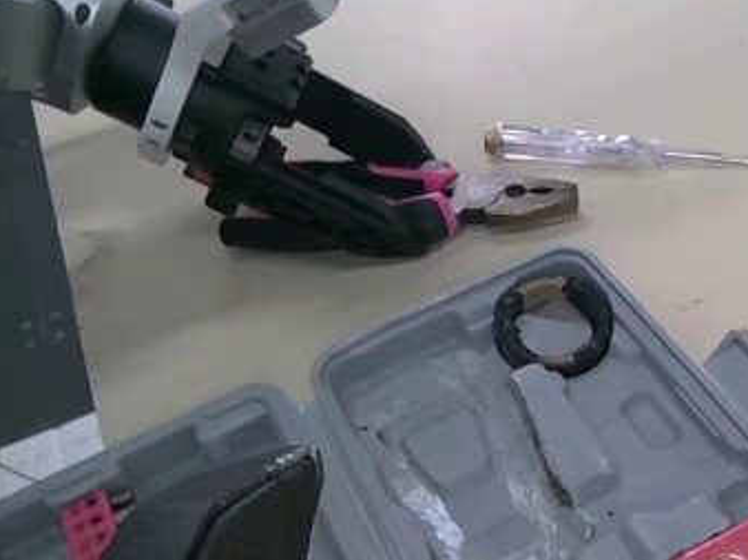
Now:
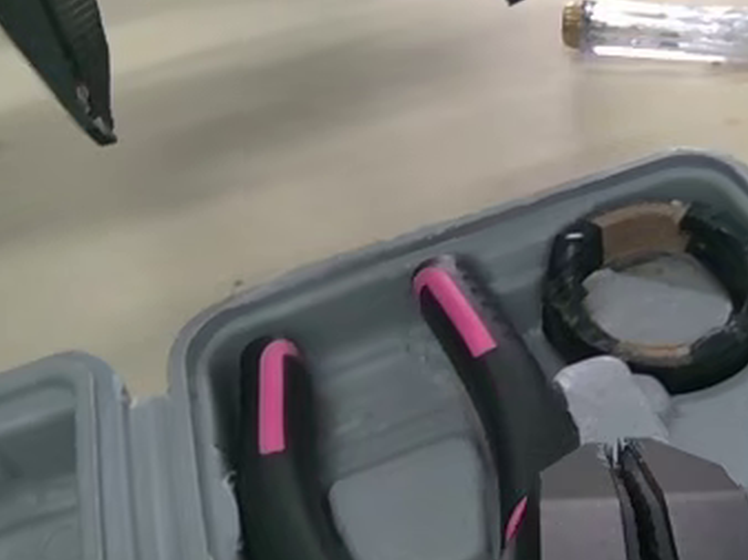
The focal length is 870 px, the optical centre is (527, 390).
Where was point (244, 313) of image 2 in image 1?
[342, 353]
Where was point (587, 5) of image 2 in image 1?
[499, 130]
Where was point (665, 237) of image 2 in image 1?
[554, 294]
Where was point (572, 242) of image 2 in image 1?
[508, 304]
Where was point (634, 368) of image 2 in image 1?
[547, 368]
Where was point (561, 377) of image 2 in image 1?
[513, 376]
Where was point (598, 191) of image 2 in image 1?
[519, 271]
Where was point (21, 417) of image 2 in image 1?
[238, 420]
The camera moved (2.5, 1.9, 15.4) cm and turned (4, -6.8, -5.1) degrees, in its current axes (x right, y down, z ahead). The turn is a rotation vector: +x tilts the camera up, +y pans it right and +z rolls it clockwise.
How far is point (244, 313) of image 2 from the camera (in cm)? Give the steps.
Match in image 1: (342, 353)
Lens distortion: small
Corrected for the turn = (342, 353) rotated by (-4, 6.8, 5.1) degrees = (449, 402)
Disparity in x = 449 - 244 = 205 px
Pixels from centre = 449 - 527 = -78 px
Depth = (focal length * move right - pixels from centre * move ahead) / disparity = (870 * 2.5 - (-78) * 15.4) / 205 = (2175 - (-1201.2)) / 205 = 3376.2 / 205 = 16.5 cm
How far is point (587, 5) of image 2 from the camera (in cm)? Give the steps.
Match in image 1: (499, 130)
Lens distortion: small
Corrected for the turn = (499, 130) rotated by (-4, 6.8, 5.1) degrees = (622, 197)
Disparity in y = 197 - 5 = 192 px
Pixels from centre = 197 - 390 = -193 px
Depth = (focal length * move down - pixels from centre * move ahead) / disparity = (870 * 1.9 - (-193) * 15.4) / 192 = (1653 - (-2972.2)) / 192 = 4625.2 / 192 = 24.1 cm
